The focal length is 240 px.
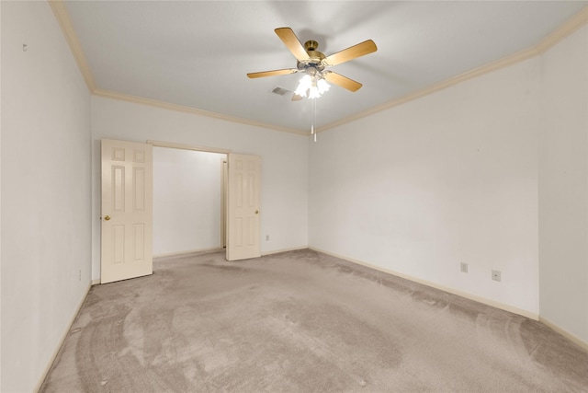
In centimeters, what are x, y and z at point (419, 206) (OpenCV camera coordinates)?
(177, 14, 339)

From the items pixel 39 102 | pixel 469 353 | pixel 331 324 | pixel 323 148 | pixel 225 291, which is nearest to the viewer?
pixel 39 102

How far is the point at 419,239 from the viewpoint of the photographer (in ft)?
11.1

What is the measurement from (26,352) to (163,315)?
1.15m

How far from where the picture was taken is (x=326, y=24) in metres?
2.08

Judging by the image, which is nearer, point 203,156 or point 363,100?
point 363,100

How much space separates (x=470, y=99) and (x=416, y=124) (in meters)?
0.68

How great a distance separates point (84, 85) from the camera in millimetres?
2932

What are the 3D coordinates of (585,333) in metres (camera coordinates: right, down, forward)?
(2.33, 1.09, 1.91)

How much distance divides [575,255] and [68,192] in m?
4.52

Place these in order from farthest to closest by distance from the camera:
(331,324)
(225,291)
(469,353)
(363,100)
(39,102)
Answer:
(363,100)
(225,291)
(331,324)
(469,353)
(39,102)

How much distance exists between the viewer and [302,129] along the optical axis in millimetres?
5242

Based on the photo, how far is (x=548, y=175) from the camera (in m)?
2.27

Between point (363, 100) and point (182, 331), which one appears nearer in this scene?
point (182, 331)

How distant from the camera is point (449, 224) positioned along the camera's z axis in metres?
3.05

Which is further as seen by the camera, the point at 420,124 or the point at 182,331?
the point at 420,124

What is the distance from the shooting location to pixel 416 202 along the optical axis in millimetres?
3418

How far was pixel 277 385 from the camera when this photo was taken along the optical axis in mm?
1567

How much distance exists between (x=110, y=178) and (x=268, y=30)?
2946 millimetres

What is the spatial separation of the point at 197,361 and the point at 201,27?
108 inches

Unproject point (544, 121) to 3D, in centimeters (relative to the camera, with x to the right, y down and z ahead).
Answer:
(242, -72, 231)

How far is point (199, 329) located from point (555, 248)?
3.35 meters

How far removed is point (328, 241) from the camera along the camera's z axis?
4.99 meters
